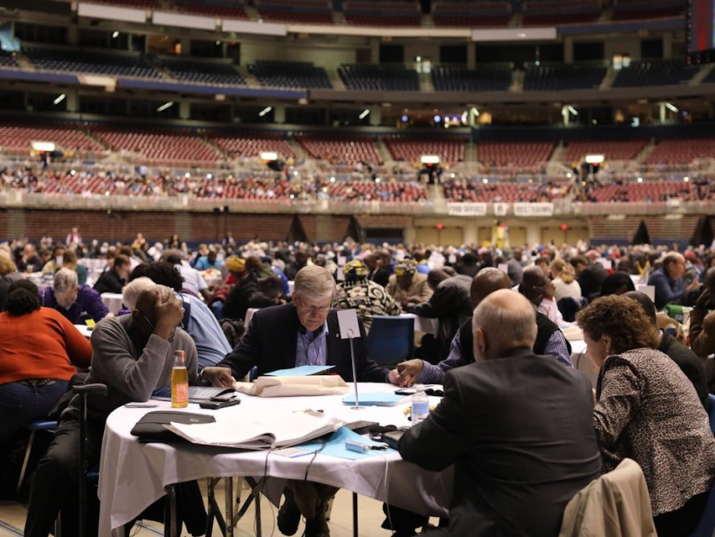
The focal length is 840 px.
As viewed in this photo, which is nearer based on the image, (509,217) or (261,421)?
(261,421)

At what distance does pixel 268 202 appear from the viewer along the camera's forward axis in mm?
35618

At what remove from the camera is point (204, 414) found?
3661mm

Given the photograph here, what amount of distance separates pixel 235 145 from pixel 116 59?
7.09 m

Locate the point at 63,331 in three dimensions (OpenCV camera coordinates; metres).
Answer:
(-1.91, 0.41, 5.42)

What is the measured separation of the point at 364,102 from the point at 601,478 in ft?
141

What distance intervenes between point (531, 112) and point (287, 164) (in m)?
14.8

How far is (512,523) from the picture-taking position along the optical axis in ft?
9.21

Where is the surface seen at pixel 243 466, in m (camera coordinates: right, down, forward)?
(-0.43, 0.75, 3.18)

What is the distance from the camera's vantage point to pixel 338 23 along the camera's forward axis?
4496 cm

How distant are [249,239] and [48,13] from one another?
1426 cm

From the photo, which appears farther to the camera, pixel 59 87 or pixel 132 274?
pixel 59 87

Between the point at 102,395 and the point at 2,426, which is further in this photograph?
the point at 2,426

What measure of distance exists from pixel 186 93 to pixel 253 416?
39.1 metres

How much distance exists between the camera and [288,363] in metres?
4.92

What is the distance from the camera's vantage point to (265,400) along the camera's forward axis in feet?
13.7

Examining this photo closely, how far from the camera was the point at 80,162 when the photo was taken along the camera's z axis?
33871mm

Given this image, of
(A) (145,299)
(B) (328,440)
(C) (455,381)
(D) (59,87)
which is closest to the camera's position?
(C) (455,381)

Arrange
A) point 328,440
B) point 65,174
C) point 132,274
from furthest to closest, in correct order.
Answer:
point 65,174 > point 132,274 > point 328,440

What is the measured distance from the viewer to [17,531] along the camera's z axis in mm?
4994

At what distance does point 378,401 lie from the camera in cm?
414

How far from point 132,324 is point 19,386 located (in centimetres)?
140

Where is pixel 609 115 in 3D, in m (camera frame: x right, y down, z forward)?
(13.59, -8.24, 45.63)
